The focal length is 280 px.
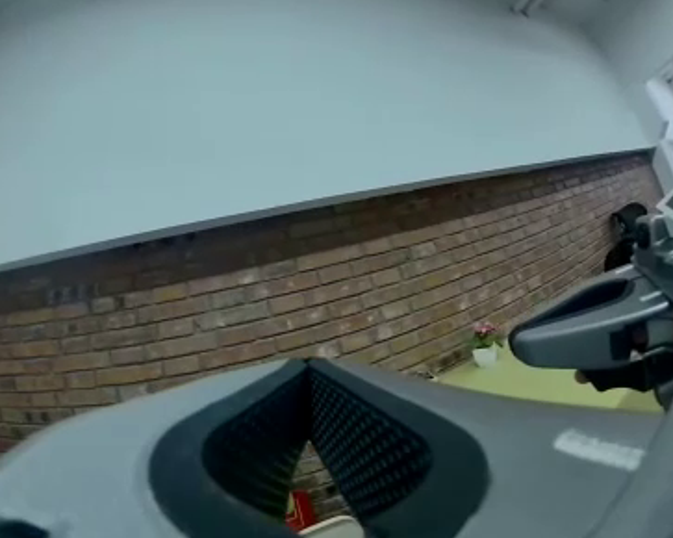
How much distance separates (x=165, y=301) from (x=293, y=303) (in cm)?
40.9

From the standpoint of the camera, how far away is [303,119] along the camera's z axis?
33.48 inches

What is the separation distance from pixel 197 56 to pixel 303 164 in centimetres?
61.6

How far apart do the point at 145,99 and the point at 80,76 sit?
347 mm

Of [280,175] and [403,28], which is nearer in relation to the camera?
[280,175]

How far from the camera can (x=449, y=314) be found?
3.415ft

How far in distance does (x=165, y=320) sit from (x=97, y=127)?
69.1 centimetres

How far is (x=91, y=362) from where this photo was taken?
0.68m

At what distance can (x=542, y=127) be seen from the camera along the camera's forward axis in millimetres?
1251

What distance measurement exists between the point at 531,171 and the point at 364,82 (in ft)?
3.40

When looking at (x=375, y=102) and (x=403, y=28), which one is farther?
(x=403, y=28)

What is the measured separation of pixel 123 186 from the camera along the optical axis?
657 mm

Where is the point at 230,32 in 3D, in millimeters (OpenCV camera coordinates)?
(-403, -948, 827)

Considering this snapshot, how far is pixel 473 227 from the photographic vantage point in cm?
114.2

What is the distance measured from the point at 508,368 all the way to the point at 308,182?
863mm

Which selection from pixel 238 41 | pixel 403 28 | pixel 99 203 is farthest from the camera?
pixel 403 28

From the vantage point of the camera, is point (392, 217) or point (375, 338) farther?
point (392, 217)

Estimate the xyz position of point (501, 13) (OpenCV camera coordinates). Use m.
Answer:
(1.334, -1.825, 1.460)

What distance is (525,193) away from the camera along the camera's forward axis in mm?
1279

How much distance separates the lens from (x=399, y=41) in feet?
3.48

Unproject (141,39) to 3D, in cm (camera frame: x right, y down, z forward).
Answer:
(-75.8, -90.1, 71.6)

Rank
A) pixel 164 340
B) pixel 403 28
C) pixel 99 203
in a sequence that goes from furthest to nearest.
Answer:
1. pixel 403 28
2. pixel 164 340
3. pixel 99 203

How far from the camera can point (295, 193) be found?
0.81m
